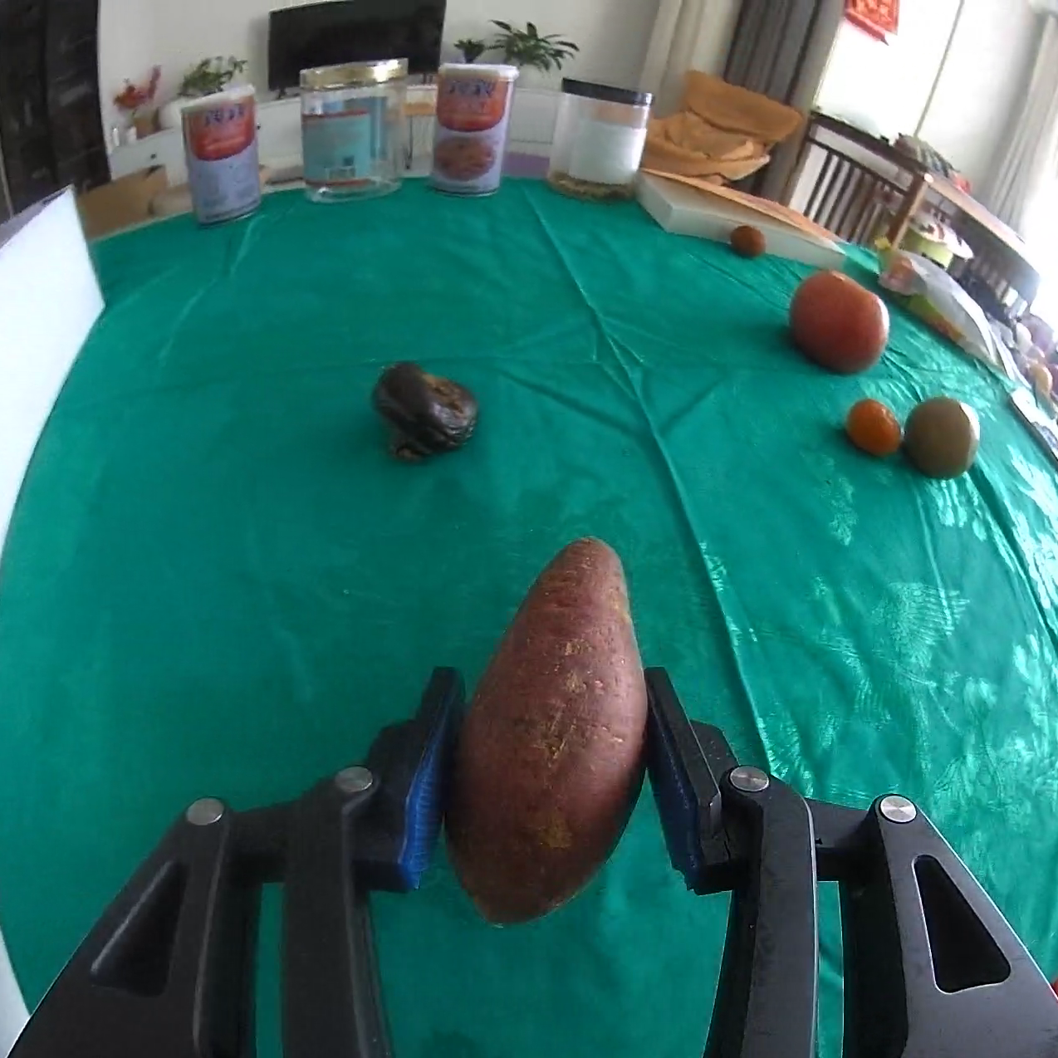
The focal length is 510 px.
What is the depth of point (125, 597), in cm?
13.2
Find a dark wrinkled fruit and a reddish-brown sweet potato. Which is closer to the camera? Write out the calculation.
Dark wrinkled fruit: at (427, 408), depth ≈ 16.3 cm
Reddish-brown sweet potato: at (554, 732), depth ≈ 8.5 cm
Depths: 8.5 < 16.3
Closer: reddish-brown sweet potato
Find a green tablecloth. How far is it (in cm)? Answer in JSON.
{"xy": [305, 582], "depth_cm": 14.8}
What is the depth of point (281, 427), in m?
0.182
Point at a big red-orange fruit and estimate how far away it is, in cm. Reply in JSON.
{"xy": [838, 320], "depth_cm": 24.2}
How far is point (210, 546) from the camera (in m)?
0.149
